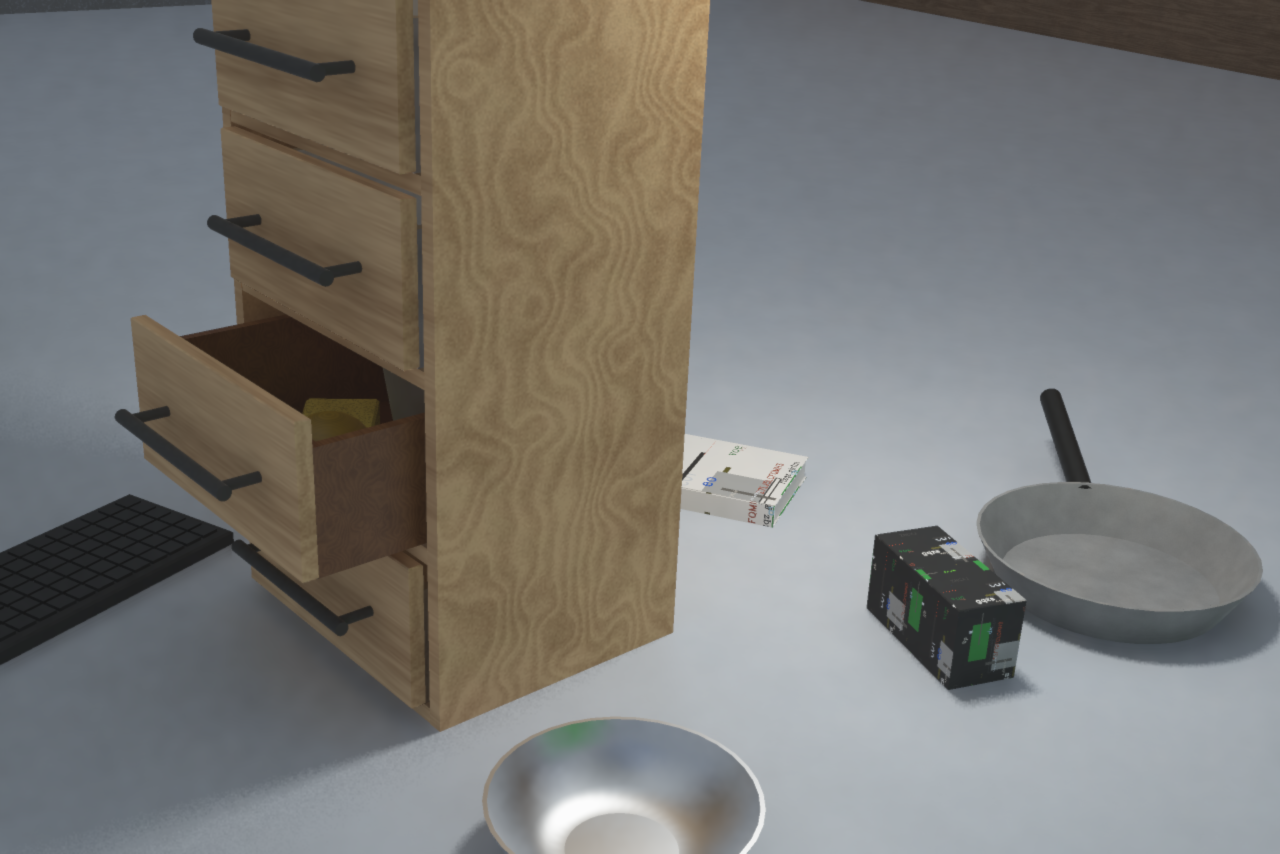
The distance separating the box @ <945, 606> and the pan @ <1114, 553> is roughly 30 centimeters.
Depth-wise, point <1271, 310> exceeds the pan @ <1114, 553> by 70 centimeters.
As far as I can tell, point <966, 188> is 264 centimeters from the camera.
The distance from point <413, 639> to point <516, 675> is 9 centimeters.
In terms of distance to the camera, between point <160, 141> and the box @ <945, 606> the larger belongs to point <160, 141>.
